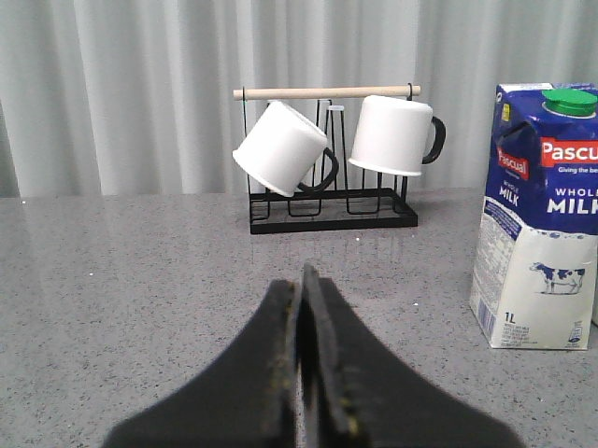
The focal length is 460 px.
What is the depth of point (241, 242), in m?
0.583
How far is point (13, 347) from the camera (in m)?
0.386
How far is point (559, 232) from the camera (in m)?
0.322
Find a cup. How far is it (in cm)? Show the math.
Location: (393, 126)
Endpoints: (391, 173), (407, 100)
Size in the image = √((407 − 391)² + (173 − 100)²) = 75 px
True size ≈ 8.7 cm
Distance = focal length × true size / size in the image = 460 × 8.7 / 75 = 53.4 cm
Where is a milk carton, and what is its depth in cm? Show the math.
Location: (534, 271)
Endpoints: (530, 347), (542, 84)
Size in the image = √((542 − 530)² + (347 − 84)²) = 263 px
True size ≈ 20.7 cm
Distance = focal length × true size / size in the image = 460 × 20.7 / 263 = 36.2 cm
